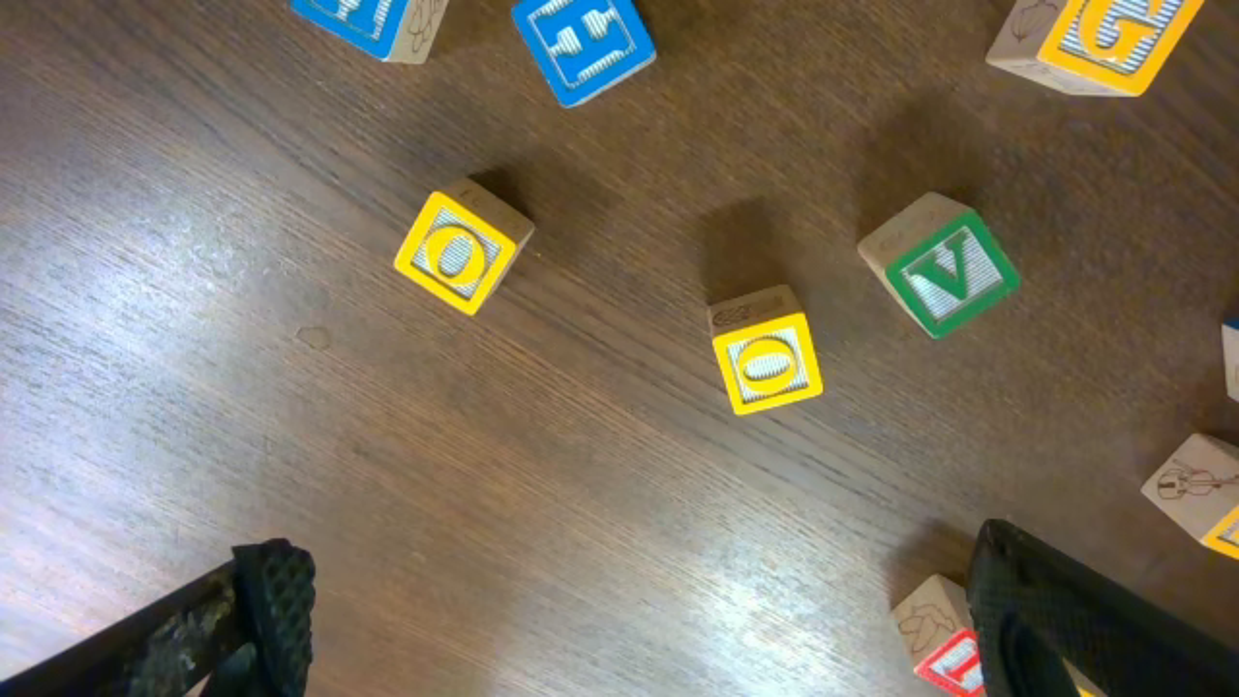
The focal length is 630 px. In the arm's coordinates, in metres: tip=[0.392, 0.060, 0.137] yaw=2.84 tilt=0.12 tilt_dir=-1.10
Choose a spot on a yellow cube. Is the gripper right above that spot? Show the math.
Yellow cube: at (759, 326)
Going straight down, the gripper lands at: (650, 298)
Error right in the image ≈ 0.036 m
Error up in the image ≈ 0.001 m
Image right, in the arm's axes = (cos(yaw), sin(yaw)) = (cos(2.84), sin(2.84)) = (-0.955, 0.297)
Image up, in the arm's axes = (-sin(yaw), cos(yaw)) = (-0.297, -0.955)
Move = error right * image right + error up * image up = 0.036 * (-0.955, 0.297) + 0.001 * (-0.297, -0.955) = (-0.035, 0.010) m
New position = tip + move = (0.392, 0.060) + (-0.035, 0.010) = (0.357, 0.070) m
Length of the move = sqrt((-0.035)^2 + 0.010^2) = 0.036 m
Lined up (within 0.02 m)? 0.036 >= 0.02, so no
